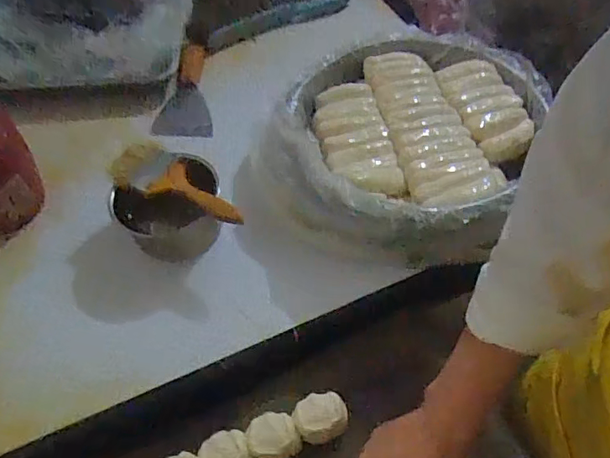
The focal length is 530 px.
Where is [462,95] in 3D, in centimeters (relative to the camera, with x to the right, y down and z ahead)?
(23.2, -19.7, 75.2)

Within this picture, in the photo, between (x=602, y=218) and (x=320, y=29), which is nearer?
(x=602, y=218)

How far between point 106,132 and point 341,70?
1.270ft

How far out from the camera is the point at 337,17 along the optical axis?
1021mm

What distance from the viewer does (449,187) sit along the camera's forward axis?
650mm

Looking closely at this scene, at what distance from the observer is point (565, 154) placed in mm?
391

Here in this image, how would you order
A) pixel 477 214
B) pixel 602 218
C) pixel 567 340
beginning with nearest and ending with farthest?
pixel 602 218
pixel 567 340
pixel 477 214

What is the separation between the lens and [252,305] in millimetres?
662

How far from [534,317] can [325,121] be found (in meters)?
0.420

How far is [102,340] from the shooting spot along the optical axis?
2.106 feet

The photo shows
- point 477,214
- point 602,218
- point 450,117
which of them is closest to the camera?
point 602,218

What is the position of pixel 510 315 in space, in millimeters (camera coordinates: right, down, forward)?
(167, 70, 419)

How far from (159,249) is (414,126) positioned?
1.249ft

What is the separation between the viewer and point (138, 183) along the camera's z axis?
666 millimetres

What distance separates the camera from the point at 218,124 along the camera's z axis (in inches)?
32.49

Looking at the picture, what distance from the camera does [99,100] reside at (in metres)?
0.885

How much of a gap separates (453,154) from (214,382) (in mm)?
411

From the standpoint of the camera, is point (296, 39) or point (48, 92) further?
point (296, 39)

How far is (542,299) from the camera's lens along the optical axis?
0.405 meters

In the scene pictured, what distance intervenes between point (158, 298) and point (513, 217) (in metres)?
0.444

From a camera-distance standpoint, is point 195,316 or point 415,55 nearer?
point 195,316

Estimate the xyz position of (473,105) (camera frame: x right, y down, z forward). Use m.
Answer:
(0.245, -0.179, 0.741)

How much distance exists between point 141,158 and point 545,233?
0.493 m
